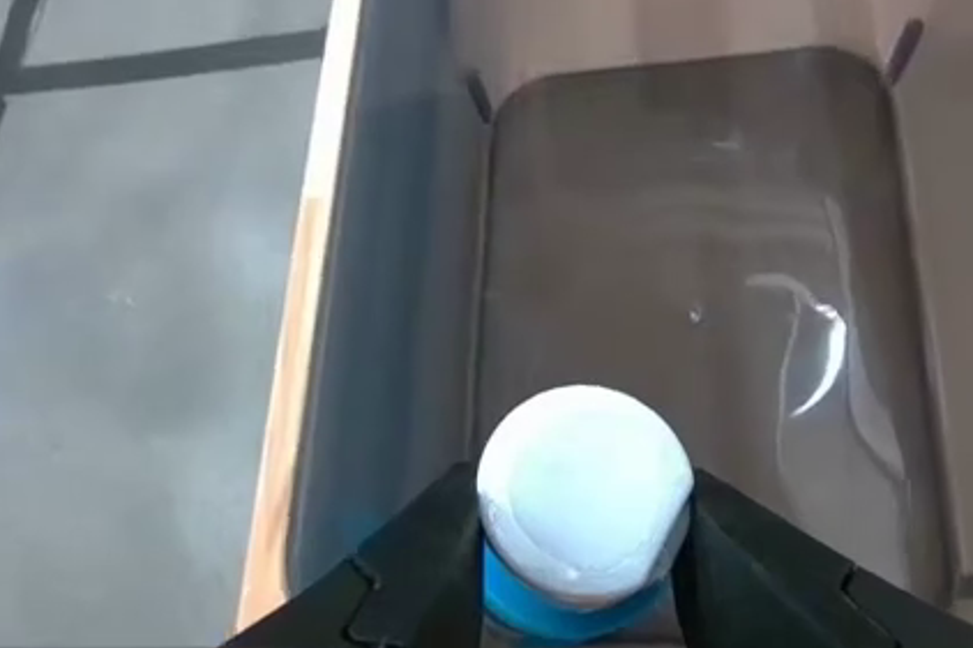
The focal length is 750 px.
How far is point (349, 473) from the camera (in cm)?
20.2
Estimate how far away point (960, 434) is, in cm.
18.6
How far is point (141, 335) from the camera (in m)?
1.29
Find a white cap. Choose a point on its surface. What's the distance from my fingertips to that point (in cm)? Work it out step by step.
Where the fingertips would meet: at (579, 515), depth ≈ 11.0 cm
White cap: at (584, 483), depth ≈ 9.2 cm
Ahead = object depth − fingertip depth = 9.2 − 11.0 = -1.8 cm
Right of the fingertips ≈ -0.1 cm
Down from the fingertips ≈ -0.7 cm
Total distance = √(ahead² + right² + down²) = √((-1.8)² + (-0.1)² + (-0.7)²) = 1.9 cm
